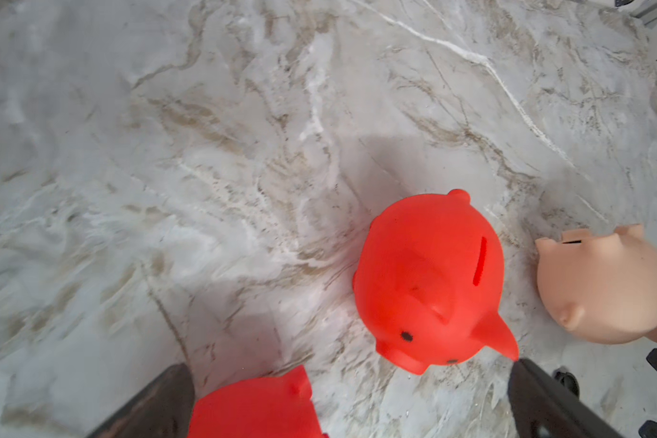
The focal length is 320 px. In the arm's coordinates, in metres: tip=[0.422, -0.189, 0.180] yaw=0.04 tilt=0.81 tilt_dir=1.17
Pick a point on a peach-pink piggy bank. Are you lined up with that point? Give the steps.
Peach-pink piggy bank: pixel (604, 279)
Spot straight below the gripper: (262, 320)
Gap right in the image ≈ 0.279 m
Gap up in the image ≈ 0.028 m
Image right, in the arm's axes = (cos(yaw), sin(yaw)) = (cos(0.04), sin(0.04)) = (0.999, 0.040)
Image up, in the arm's axes = (-sin(yaw), cos(yaw)) = (-0.040, 0.999)
Move = gap right × image right + gap up × image up = 0.279 × (0.999, 0.040) + 0.028 × (-0.040, 0.999) = (0.278, 0.039) m
New position = tip + move = (0.422, -0.189) + (0.278, 0.039) = (0.700, -0.150) m
Length of the move = √(0.278² + 0.039²) = 0.281 m
Lined up (within 0.02 m)? 0.281 ≥ 0.02, so no
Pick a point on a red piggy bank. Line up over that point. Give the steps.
Red piggy bank: pixel (430, 275)
Spot straight below the gripper: (262, 320)
Gap right in the image ≈ 0.079 m
Gap up in the image ≈ 0.030 m
Image right, in the arm's axes = (cos(yaw), sin(yaw)) = (cos(0.04), sin(0.04)) = (0.999, 0.040)
Image up, in the arm's axes = (-sin(yaw), cos(yaw)) = (-0.040, 0.999)
Move = gap right × image right + gap up × image up = 0.079 × (0.999, 0.040) + 0.030 × (-0.040, 0.999) = (0.078, 0.033) m
New position = tip + move = (0.422, -0.189) + (0.078, 0.033) = (0.500, -0.156) m
Length of the move = √(0.078² + 0.033²) = 0.085 m
Lined up before moving (within 0.02 m)? 0.085 ≥ 0.02, so no
